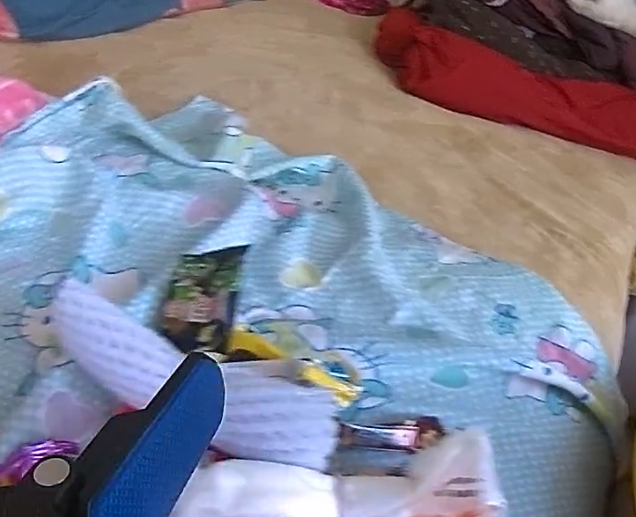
* **deeper object, the surface at [443, 110] vs the surface at [149, 229]:** surface at [443, 110]
* **the surface at [136, 202] distance from lens (inches):** 16
* **lens-to-surface at [18, 209] distance (inches):** 14
* **camera distance difference the surface at [557, 246] vs the surface at [258, 294] (inches):** 6
* **distance from camera to the surface at [474, 88] (inches):** 29
* **estimated 3D distance, the surface at [557, 246] to the surface at [18, 209] (inches):** 20
